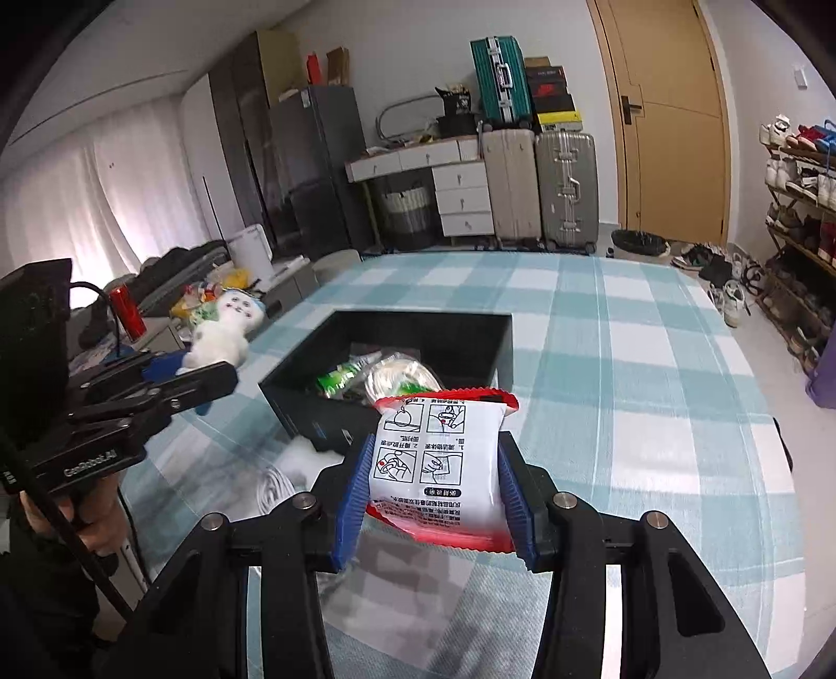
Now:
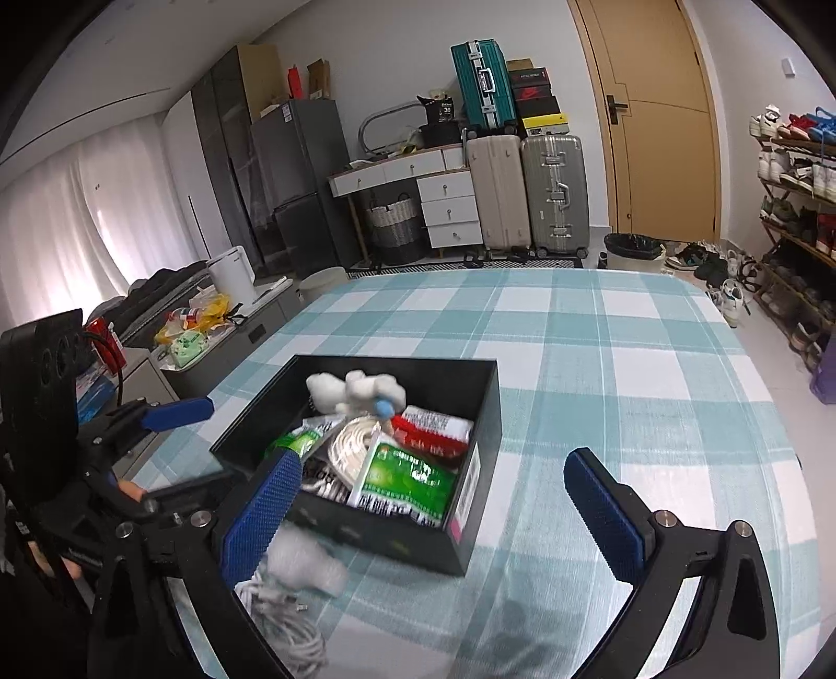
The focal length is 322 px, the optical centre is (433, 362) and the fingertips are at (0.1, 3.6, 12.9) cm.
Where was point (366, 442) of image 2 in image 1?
[399, 378]
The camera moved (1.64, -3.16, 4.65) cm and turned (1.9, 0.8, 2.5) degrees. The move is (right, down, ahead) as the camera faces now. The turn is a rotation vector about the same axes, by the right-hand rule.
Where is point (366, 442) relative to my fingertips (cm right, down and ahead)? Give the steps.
Match in image 1: (399, 378)
Lens distortion: small
Without the rotation = (399, 378) rotated by (-1.9, -0.8, -2.5) degrees = (395, 390)
Parallax in y = 390 − 442 = -52 px
Pixels from centre = 390 − 362 = 28 px
Depth = (focal length × move down − pixels from centre × move ahead) ÷ parallax = (322 × (-3.16) − 28 × 4.65) ÷ (-52) = (-1017.52 − 130.2) ÷ (-52) = -1147.72 ÷ (-52) = 22.1 cm
Right of the camera ≈ -4.8 cm
Down from the camera ≈ 5.7 cm
From the fingertips = (right, down, depth) − fingertips = (-4.8, 5.7, 22.1) − (0.1, 3.6, 12.9) = (-4.9, 2.1, 9.2) cm
Between the fingers? no
